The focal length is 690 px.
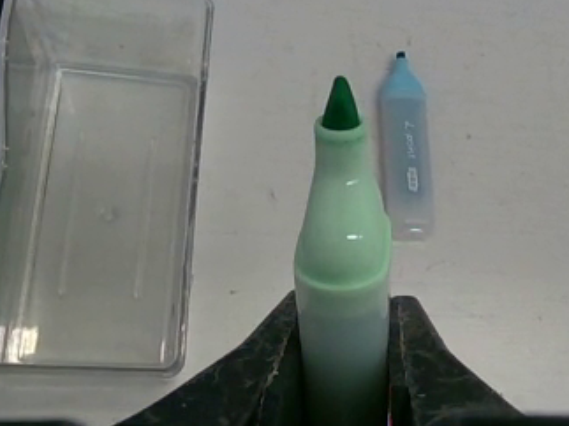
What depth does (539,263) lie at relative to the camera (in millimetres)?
349

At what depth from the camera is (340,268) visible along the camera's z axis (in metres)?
0.10

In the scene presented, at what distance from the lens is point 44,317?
1.042 ft

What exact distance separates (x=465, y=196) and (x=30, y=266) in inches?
8.36

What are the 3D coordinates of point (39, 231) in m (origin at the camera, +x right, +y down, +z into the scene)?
(-0.109, 0.009, 0.329)

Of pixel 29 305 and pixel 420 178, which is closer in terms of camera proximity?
pixel 29 305

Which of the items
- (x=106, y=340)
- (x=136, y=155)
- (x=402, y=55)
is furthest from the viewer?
(x=402, y=55)

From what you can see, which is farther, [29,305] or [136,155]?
[136,155]

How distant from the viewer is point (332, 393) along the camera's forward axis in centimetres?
11.1

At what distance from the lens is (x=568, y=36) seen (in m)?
0.40

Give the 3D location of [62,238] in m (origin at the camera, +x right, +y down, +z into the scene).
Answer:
(-0.099, 0.012, 0.329)

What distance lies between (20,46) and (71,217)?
0.08 metres

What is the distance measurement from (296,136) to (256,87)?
0.110ft

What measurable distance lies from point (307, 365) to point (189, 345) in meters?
0.23

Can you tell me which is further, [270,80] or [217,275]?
[270,80]

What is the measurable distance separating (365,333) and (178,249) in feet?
0.77

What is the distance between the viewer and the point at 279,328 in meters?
0.12

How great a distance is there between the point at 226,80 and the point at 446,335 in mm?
171

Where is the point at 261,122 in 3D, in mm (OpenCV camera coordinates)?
(-11, -46, 358)

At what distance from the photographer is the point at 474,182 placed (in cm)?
36.0

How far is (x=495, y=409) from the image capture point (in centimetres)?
8.0

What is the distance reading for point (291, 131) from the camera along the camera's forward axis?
35.8 centimetres

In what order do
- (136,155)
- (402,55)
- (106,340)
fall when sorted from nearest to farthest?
(106,340), (136,155), (402,55)
